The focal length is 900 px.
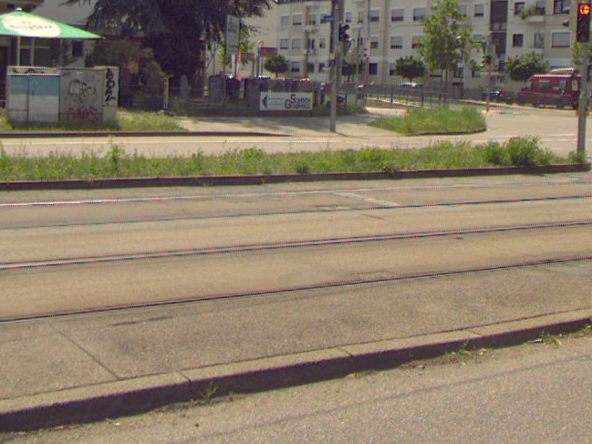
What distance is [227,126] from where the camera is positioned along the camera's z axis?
24354 millimetres

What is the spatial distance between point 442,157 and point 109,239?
8.29 metres

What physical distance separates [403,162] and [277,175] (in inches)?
96.9

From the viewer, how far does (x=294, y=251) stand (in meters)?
7.76

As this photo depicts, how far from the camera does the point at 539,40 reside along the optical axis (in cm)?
7826

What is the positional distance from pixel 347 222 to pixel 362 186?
2.82 m

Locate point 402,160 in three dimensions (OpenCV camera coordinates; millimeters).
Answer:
(1681, -959, 14467)

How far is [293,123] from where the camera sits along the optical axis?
26.6 m

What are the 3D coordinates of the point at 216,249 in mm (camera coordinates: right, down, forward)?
(-695, 218, 7805)

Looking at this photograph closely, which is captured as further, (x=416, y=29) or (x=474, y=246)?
(x=416, y=29)

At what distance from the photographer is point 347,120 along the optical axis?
93.5 ft

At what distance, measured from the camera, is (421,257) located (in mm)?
7816

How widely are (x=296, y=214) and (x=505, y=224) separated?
2206 mm

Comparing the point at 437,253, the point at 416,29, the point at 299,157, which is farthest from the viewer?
the point at 416,29

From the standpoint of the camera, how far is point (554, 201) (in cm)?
1145

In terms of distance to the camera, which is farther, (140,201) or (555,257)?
(140,201)

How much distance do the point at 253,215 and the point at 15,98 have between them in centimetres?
1441

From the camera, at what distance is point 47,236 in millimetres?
7639

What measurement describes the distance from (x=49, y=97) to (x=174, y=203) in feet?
45.0

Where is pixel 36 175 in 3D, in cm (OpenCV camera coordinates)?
(-317, -53, 1078)

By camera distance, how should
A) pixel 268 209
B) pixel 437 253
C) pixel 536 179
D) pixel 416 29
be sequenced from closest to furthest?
1. pixel 437 253
2. pixel 268 209
3. pixel 536 179
4. pixel 416 29

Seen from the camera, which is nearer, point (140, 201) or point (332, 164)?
point (140, 201)

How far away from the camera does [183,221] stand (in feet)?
28.8
